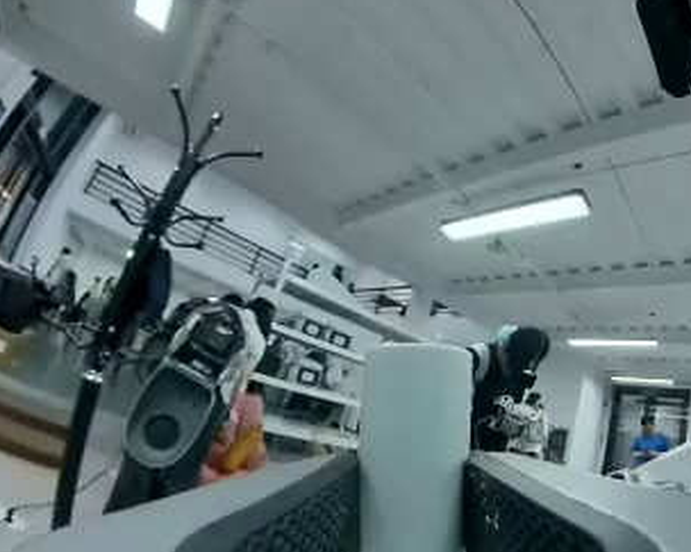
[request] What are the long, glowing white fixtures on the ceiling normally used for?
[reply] Lighting the room
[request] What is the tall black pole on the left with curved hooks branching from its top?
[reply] A coat rack
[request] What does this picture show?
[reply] A tilted view of a bright indoor workspace with shelves, robotic-looking equipment, ceiling lights and a person in blue in the background.
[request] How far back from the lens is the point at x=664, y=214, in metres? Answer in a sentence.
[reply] The point at x=664, y=214 lies at roughly 1.86 metres from the camera.
